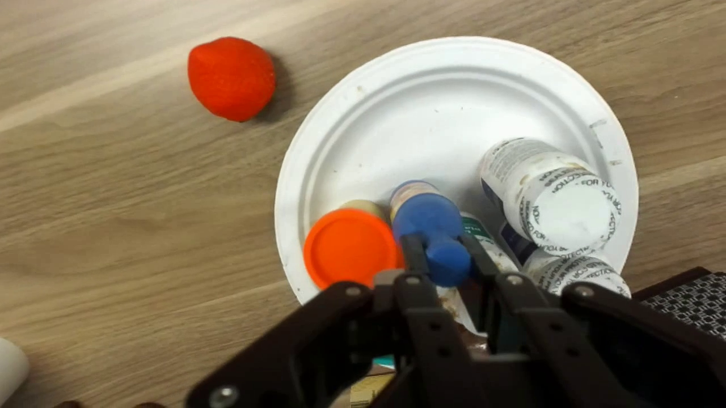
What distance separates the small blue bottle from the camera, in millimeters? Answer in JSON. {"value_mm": 181}
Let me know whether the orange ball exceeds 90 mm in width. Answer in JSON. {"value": false}
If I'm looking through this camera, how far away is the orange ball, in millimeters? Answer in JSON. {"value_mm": 210}
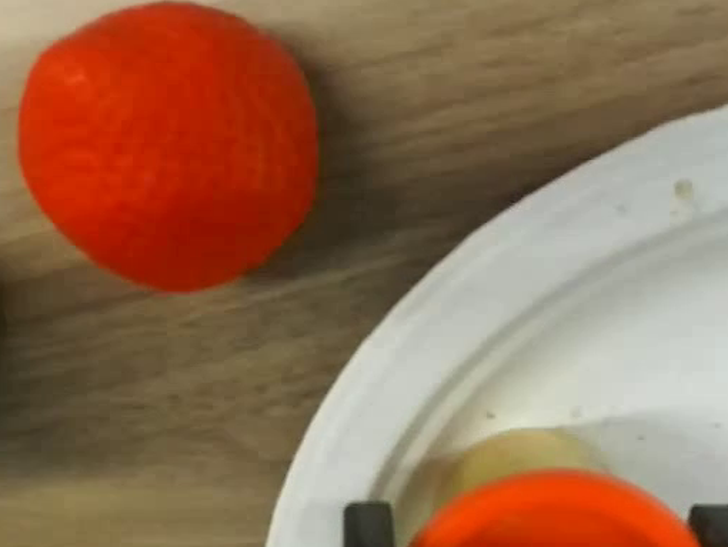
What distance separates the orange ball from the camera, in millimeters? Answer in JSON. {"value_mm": 143}
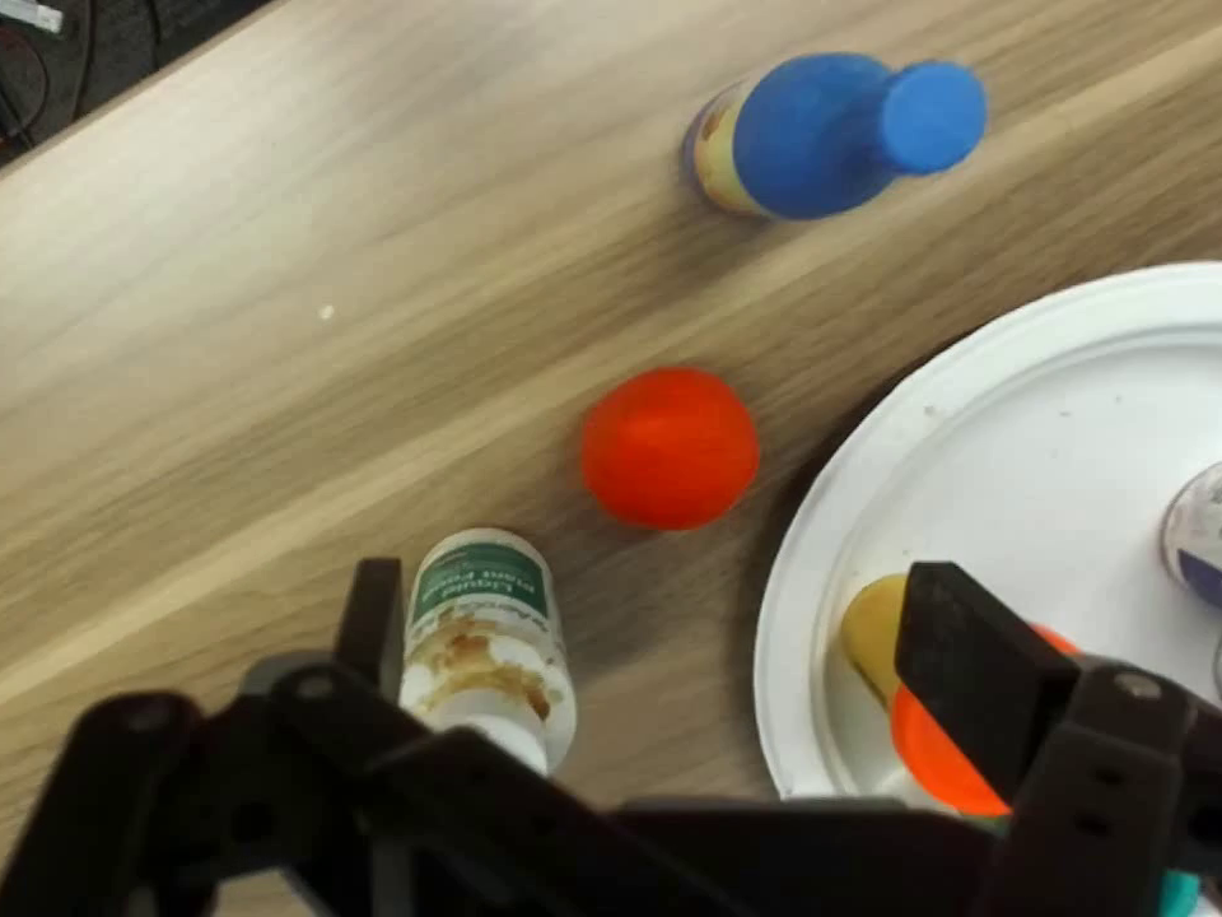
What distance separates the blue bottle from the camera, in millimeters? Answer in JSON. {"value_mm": 170}
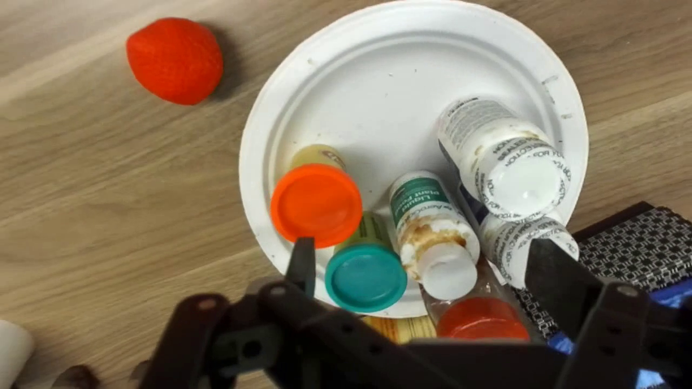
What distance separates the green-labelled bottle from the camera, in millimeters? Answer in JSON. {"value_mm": 215}
